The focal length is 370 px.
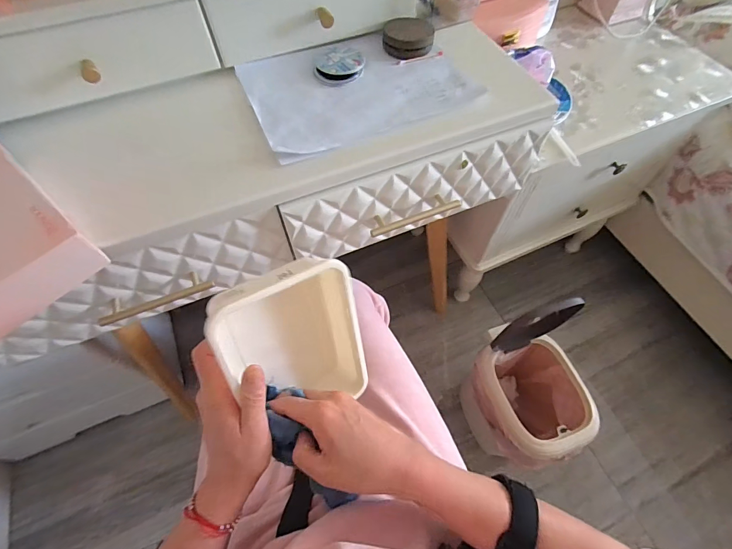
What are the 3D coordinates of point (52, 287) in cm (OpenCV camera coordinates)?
(-29.0, 1.2, 34.1)

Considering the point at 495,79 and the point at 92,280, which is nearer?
the point at 92,280

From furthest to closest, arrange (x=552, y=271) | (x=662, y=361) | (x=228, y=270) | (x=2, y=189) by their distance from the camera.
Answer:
(x=552, y=271), (x=662, y=361), (x=228, y=270), (x=2, y=189)

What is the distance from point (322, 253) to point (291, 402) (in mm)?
250

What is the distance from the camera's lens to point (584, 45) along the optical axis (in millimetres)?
795

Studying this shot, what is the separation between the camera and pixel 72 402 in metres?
0.92

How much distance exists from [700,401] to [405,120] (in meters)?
1.12

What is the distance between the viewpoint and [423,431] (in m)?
0.47

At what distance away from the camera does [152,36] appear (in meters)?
0.47

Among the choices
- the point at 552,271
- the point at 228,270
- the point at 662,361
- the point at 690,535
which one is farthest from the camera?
the point at 552,271

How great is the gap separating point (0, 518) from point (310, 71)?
1196 millimetres

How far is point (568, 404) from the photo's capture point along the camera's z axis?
77.1cm

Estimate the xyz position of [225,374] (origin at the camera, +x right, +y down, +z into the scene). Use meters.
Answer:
(-0.111, 0.079, 0.293)

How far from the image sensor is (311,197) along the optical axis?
1.451 feet

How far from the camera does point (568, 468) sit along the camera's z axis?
3.000 feet

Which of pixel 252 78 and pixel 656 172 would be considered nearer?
pixel 252 78

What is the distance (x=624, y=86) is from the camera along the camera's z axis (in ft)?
2.42

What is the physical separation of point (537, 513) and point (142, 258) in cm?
46.5

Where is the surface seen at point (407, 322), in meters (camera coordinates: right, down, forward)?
(0.127, 0.144, 1.116)

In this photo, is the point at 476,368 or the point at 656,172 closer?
the point at 476,368

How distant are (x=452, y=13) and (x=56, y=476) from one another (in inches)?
52.66

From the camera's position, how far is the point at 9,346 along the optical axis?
0.45 m

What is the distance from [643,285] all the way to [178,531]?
1.27 m
